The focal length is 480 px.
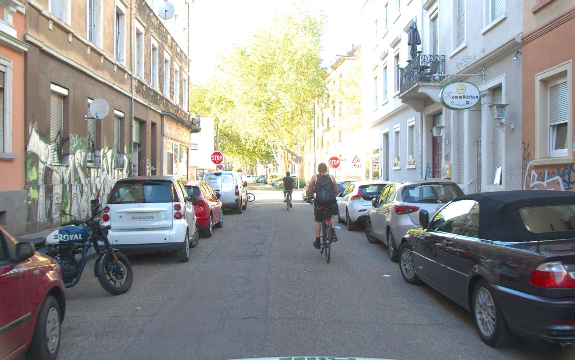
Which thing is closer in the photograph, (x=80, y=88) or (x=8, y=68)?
(x=8, y=68)

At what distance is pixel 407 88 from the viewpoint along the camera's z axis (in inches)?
729

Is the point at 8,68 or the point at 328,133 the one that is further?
the point at 328,133

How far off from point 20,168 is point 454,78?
12880mm

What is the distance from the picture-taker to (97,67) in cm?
1588

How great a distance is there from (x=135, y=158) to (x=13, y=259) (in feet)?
62.6

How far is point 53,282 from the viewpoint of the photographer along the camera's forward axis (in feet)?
13.0

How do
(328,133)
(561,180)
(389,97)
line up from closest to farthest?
(561,180) < (389,97) < (328,133)

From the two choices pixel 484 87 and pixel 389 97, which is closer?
pixel 484 87

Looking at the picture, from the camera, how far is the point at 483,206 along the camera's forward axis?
526 cm

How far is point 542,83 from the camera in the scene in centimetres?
1088

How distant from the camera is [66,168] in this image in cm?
1364

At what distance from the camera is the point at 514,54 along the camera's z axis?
39.9ft

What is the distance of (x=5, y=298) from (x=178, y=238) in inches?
213

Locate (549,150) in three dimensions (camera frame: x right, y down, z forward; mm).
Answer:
(5789, -565, 10867)

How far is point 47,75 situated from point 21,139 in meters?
2.13

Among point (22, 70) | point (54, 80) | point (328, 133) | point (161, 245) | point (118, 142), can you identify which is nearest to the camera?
point (161, 245)

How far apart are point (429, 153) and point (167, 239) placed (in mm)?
13455

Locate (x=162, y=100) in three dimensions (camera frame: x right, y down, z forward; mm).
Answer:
(-6605, -3728, 24574)

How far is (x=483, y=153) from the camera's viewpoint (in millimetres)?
14564

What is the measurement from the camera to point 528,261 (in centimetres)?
408

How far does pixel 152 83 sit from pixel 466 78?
47.5 ft

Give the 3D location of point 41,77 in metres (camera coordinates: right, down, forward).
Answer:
(-6.26, -2.37, 12.06)
